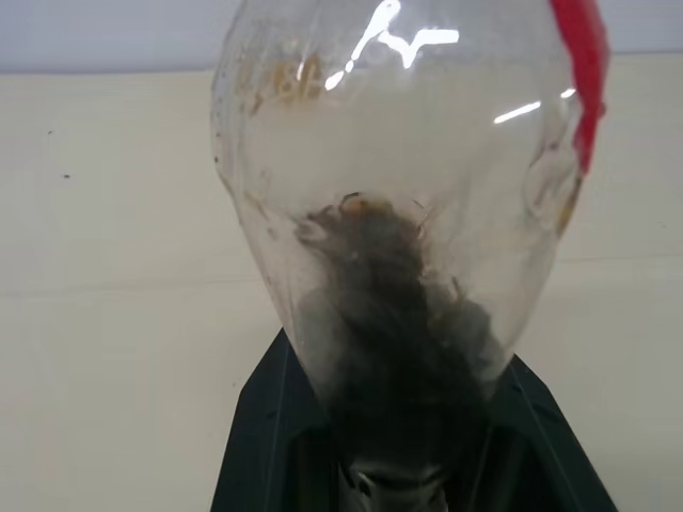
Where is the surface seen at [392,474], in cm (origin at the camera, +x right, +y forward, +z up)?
(0.8, 6.3, -3.3)

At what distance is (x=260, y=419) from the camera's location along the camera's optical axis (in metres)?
0.06

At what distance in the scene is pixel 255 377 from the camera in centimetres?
7.1

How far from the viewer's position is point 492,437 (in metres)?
0.07

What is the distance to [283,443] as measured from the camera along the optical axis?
0.197 feet

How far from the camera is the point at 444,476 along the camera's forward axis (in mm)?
67

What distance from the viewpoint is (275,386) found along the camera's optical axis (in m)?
0.07

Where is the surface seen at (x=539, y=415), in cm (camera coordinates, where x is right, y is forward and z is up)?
(3.2, 6.7, -2.6)

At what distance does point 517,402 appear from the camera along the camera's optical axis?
0.227 ft

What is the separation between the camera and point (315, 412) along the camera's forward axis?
0.210ft

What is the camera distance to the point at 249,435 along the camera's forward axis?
6.1 cm
